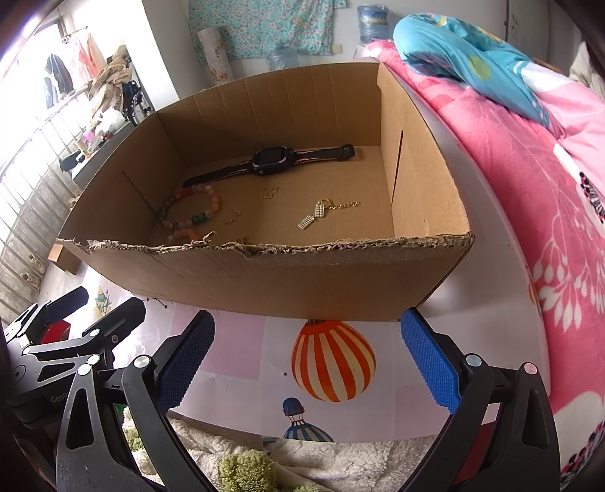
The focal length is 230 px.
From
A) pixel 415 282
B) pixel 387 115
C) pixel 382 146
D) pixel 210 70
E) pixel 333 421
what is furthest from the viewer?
pixel 210 70

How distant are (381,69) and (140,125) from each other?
28.5 centimetres

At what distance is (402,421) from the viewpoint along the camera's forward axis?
0.12 meters

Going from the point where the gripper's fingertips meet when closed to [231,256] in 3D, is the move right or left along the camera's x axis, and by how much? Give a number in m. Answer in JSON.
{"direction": "left", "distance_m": 0.030}

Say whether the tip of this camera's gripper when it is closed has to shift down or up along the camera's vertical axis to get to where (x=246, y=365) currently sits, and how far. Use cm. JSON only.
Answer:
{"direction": "down", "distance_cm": 5.2}

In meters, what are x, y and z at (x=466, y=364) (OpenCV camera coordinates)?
(0.055, 0.040, 0.061)

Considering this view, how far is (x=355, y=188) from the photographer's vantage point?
0.24m

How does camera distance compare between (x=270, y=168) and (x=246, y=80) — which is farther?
(x=270, y=168)

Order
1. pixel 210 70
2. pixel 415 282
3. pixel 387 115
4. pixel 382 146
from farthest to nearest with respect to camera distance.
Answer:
pixel 210 70 > pixel 382 146 > pixel 387 115 > pixel 415 282

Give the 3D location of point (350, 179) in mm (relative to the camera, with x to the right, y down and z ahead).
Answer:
(44, -76, 244)

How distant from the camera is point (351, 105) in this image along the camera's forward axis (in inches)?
8.54

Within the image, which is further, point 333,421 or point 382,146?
point 382,146

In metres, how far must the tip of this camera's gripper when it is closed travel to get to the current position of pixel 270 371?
0.07

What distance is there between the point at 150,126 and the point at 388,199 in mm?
311

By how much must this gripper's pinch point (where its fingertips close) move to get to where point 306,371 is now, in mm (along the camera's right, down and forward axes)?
(-4, 48, 19)

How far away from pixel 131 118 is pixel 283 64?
1269mm

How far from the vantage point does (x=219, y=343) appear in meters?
0.17

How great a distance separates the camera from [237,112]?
0.23 metres

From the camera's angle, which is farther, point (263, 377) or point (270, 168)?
point (270, 168)

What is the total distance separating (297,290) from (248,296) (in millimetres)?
38

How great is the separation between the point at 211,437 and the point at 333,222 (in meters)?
0.22

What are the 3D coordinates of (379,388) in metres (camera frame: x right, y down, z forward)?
(0.047, 0.093, 0.133)

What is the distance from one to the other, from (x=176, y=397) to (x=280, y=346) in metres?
0.10

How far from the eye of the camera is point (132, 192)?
21.4 cm

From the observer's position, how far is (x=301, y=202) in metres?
0.24

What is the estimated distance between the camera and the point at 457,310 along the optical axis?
5.71 inches

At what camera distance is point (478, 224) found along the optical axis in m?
0.17
